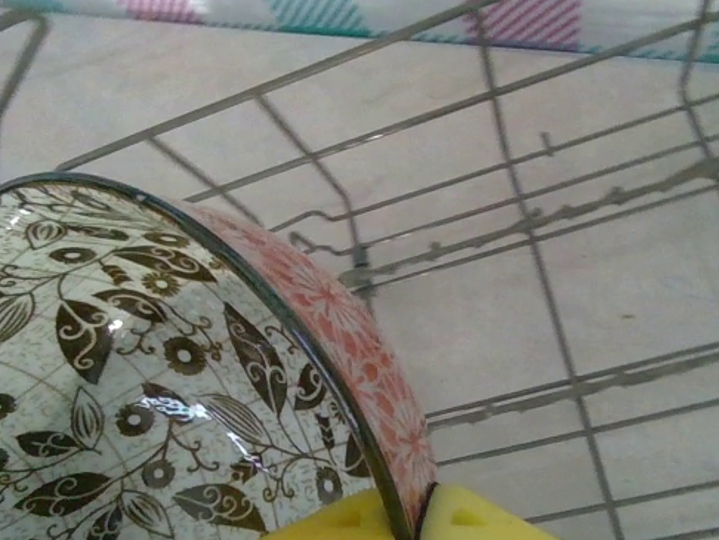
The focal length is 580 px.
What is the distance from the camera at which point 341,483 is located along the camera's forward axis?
127 mm

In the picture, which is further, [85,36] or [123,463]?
[85,36]

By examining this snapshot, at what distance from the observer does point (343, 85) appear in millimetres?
478

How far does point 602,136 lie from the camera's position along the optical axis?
39.0 centimetres

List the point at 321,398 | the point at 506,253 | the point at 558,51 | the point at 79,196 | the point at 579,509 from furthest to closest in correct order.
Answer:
the point at 558,51
the point at 506,253
the point at 579,509
the point at 321,398
the point at 79,196

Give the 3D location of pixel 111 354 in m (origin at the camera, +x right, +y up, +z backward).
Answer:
(-0.059, -0.020, -0.141)

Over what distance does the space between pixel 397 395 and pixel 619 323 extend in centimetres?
30.2

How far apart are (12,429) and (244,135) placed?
0.389 m

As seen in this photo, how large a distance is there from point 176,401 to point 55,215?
0.178ft

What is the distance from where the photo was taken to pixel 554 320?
1.188 feet

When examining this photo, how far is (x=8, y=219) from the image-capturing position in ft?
0.374

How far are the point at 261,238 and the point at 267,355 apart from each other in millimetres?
49

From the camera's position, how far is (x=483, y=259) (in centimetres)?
39.1

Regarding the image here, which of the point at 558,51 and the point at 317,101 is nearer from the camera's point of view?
the point at 558,51

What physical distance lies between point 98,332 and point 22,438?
3.1 centimetres

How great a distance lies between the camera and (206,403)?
143 millimetres

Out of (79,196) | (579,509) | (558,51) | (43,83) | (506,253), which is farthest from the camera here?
(43,83)

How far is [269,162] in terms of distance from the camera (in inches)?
18.88

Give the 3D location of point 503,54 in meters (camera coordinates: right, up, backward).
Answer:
(0.109, 0.162, -0.437)

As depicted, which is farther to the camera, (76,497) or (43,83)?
(43,83)

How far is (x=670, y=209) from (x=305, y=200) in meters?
0.258

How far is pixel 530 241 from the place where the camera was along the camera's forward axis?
1.254 feet

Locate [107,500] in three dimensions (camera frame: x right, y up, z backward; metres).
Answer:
(-0.061, -0.056, -0.142)
